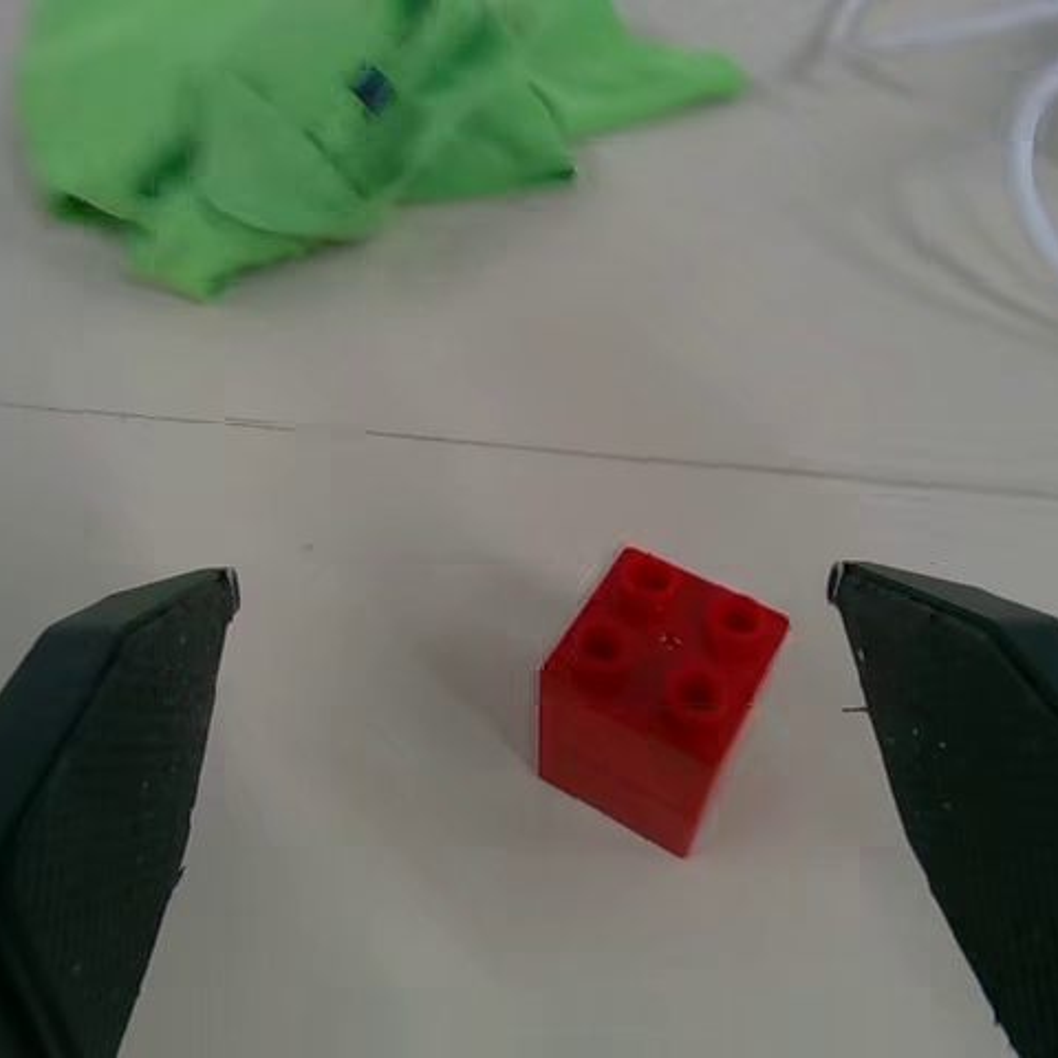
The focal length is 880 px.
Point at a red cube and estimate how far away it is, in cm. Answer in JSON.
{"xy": [662, 691], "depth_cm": 13.7}
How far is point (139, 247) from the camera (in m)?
0.280
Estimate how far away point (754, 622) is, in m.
0.142
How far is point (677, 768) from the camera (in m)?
0.136
